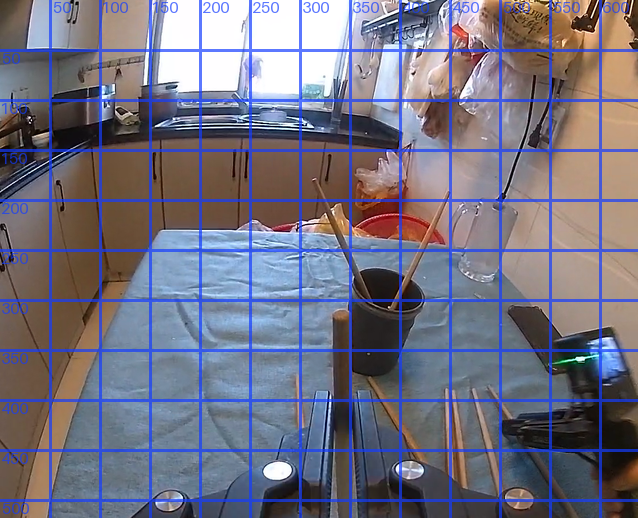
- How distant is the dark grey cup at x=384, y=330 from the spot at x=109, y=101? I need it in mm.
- 1699 mm.
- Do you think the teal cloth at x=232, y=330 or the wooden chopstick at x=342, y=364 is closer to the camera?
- The wooden chopstick.
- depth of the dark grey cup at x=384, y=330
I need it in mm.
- 357 mm.
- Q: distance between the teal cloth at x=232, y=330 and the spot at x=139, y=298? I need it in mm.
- 155 mm.
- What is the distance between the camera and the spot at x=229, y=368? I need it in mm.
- 375 mm.
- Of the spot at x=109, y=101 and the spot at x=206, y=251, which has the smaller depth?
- The spot at x=206, y=251.
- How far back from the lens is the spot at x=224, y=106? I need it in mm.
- 1850 mm.
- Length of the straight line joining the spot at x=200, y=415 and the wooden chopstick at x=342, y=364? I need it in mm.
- 268 mm.
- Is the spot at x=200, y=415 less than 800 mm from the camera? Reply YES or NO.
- YES.
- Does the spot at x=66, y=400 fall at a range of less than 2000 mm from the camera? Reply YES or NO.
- YES.
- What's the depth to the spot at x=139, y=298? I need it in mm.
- 458 mm.
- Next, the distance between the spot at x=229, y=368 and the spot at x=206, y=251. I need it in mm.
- 279 mm.
